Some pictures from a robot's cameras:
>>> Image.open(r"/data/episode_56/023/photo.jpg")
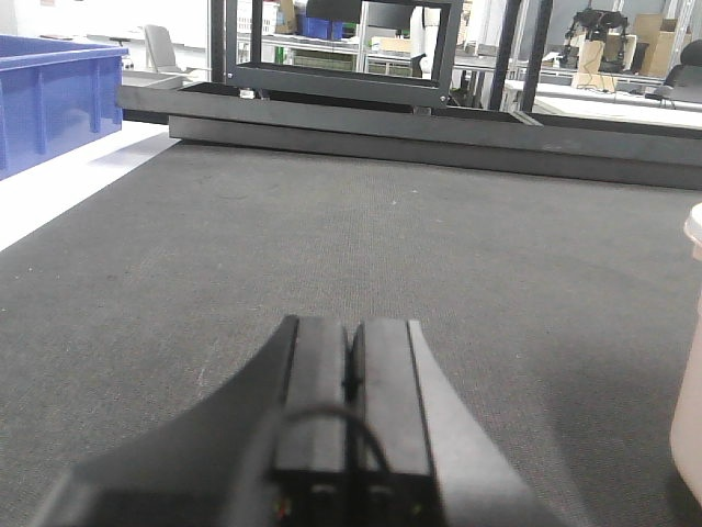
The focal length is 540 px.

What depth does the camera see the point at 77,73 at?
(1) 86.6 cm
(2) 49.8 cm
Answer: (1) 86.6 cm
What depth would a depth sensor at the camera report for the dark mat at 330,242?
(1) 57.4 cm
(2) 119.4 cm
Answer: (1) 57.4 cm
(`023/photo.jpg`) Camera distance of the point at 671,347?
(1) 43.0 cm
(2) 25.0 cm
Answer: (1) 43.0 cm
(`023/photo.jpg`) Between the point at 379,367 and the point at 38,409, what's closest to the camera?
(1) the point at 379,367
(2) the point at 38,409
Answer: (1) the point at 379,367
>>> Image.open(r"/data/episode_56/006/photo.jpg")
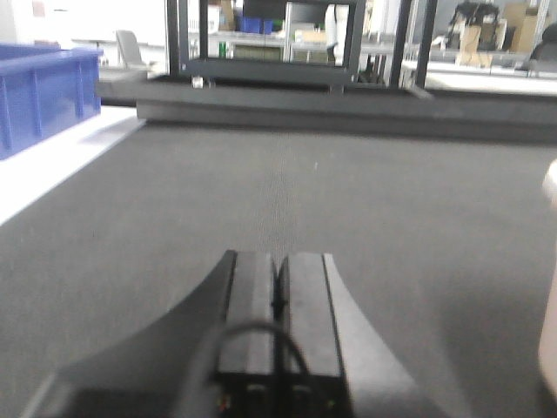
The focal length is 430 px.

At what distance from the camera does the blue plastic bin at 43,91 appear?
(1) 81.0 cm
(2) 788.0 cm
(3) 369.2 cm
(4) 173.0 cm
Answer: (1) 81.0 cm
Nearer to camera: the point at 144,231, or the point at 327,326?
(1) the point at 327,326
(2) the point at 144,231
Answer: (1) the point at 327,326
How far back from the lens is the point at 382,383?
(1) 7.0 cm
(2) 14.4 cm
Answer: (1) 7.0 cm
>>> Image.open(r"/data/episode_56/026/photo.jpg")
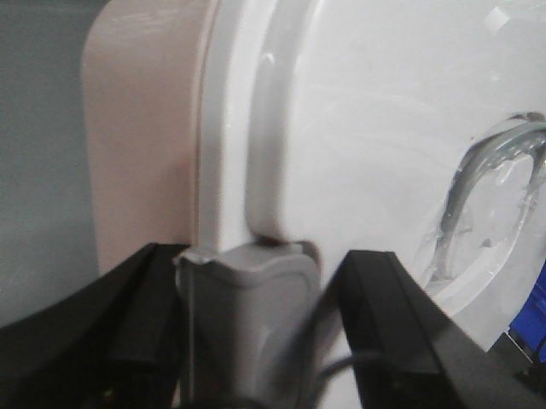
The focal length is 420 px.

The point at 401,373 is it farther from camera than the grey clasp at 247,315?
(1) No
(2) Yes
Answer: (1) No
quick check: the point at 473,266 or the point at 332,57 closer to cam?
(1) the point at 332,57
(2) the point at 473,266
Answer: (1) the point at 332,57
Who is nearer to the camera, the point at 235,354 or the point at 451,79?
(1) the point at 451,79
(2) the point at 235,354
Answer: (2) the point at 235,354
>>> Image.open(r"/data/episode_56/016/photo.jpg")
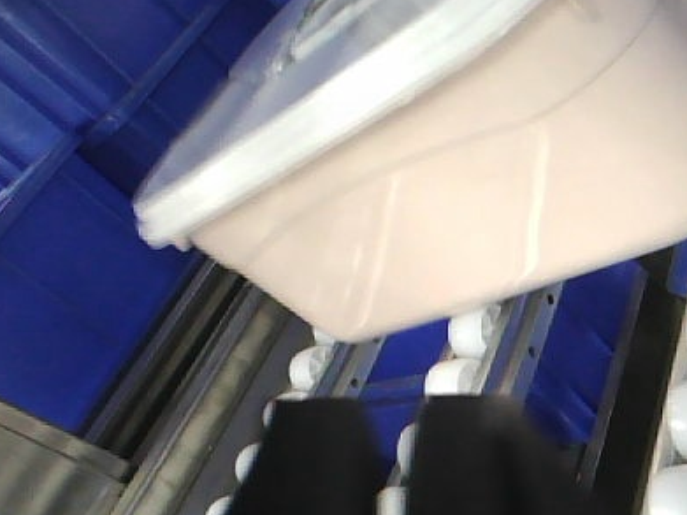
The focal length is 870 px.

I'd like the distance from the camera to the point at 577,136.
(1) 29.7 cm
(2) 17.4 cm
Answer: (1) 29.7 cm
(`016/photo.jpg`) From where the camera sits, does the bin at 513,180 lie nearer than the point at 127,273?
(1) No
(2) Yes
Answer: (2) Yes
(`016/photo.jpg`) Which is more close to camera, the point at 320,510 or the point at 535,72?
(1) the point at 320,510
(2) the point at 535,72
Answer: (1) the point at 320,510
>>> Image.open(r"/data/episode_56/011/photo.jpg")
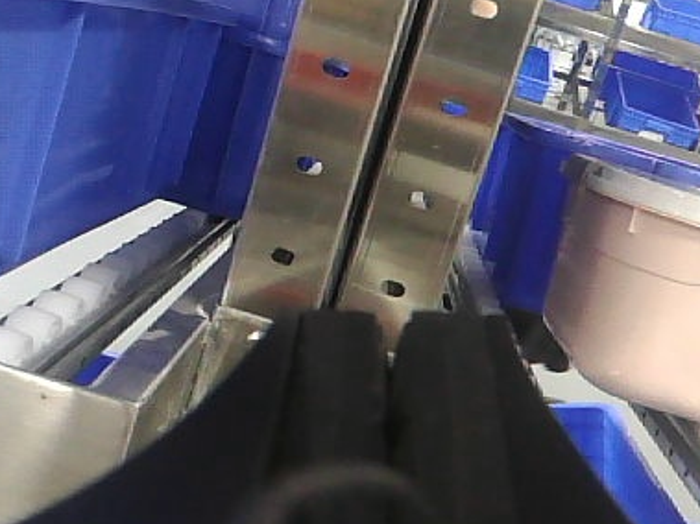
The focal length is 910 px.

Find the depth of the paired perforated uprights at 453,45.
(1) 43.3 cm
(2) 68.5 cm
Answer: (1) 43.3 cm
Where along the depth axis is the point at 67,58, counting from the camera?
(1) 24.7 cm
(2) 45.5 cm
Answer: (2) 45.5 cm
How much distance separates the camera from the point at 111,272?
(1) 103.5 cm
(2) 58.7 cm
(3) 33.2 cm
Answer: (2) 58.7 cm
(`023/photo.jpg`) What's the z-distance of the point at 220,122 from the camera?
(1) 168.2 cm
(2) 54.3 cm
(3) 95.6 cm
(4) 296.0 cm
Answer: (3) 95.6 cm
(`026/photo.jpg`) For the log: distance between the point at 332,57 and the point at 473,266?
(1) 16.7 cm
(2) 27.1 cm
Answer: (1) 16.7 cm
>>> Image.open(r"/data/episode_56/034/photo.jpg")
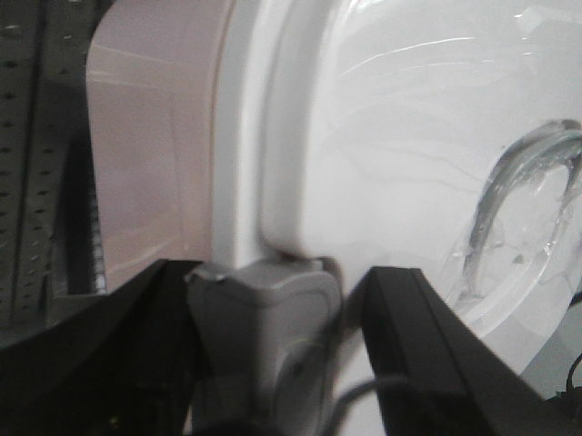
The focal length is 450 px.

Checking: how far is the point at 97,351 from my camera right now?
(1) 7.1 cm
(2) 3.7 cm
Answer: (1) 7.1 cm
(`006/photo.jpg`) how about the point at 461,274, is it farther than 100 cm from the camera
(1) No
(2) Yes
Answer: (1) No
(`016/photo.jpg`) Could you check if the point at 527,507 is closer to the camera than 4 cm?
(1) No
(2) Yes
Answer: (1) No
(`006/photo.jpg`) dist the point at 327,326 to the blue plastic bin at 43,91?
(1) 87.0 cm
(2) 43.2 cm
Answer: (1) 87.0 cm
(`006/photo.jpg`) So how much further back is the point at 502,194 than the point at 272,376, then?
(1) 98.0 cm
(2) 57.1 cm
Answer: (2) 57.1 cm
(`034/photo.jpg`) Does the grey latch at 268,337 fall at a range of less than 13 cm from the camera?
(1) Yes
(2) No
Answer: (1) Yes
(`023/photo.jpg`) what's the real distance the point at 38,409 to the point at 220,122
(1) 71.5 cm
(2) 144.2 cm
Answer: (1) 71.5 cm
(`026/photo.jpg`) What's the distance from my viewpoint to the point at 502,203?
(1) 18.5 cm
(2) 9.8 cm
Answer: (1) 18.5 cm
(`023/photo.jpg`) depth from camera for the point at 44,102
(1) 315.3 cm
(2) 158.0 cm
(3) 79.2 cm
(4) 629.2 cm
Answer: (3) 79.2 cm
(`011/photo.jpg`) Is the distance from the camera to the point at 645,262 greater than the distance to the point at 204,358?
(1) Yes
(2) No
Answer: (1) Yes
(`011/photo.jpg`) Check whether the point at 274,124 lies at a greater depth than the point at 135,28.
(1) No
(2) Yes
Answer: (1) No
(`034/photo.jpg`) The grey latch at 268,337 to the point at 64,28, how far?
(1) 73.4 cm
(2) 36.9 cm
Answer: (2) 36.9 cm
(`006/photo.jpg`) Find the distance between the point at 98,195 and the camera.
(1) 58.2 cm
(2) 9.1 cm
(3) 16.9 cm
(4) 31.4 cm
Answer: (1) 58.2 cm
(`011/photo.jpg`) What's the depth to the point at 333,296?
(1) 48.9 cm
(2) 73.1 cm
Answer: (1) 48.9 cm
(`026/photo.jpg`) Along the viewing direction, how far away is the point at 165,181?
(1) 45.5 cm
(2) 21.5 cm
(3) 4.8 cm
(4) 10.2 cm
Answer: (4) 10.2 cm
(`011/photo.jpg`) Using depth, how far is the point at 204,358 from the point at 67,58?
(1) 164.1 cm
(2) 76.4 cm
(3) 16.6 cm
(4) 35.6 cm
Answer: (3) 16.6 cm
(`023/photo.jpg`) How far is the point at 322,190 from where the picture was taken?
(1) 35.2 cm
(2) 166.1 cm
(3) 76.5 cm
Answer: (3) 76.5 cm
